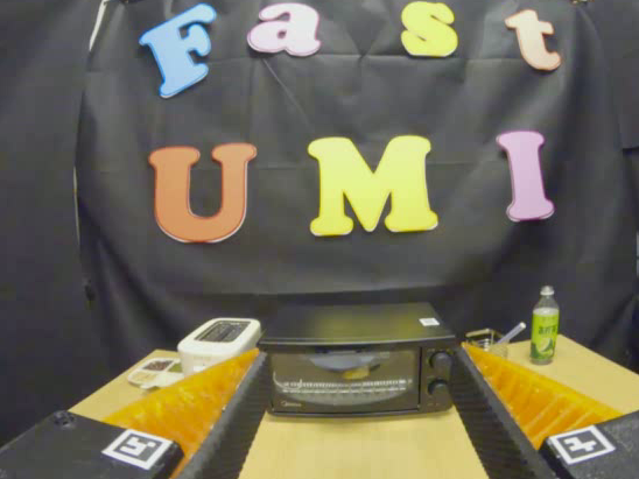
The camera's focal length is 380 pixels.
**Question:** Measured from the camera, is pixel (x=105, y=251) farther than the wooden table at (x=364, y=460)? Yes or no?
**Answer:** Yes

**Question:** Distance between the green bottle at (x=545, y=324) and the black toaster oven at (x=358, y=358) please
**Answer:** 0.413m

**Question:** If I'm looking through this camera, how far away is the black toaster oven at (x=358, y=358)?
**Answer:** 0.549m

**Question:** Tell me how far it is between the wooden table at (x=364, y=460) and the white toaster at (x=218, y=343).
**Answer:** 0.332m

